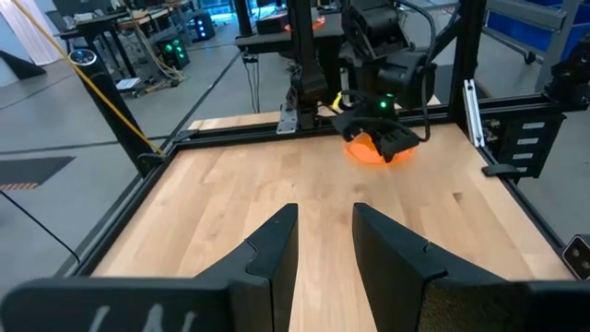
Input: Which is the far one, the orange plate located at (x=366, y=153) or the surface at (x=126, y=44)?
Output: the surface at (x=126, y=44)
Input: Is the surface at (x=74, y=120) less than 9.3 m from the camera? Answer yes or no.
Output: yes
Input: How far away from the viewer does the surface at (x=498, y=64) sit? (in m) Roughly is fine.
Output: about 3.1 m
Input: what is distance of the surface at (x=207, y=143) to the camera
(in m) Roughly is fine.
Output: about 0.8 m
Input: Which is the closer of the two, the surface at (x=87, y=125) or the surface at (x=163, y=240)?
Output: the surface at (x=163, y=240)
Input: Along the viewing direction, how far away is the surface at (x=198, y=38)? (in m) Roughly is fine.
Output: about 5.9 m
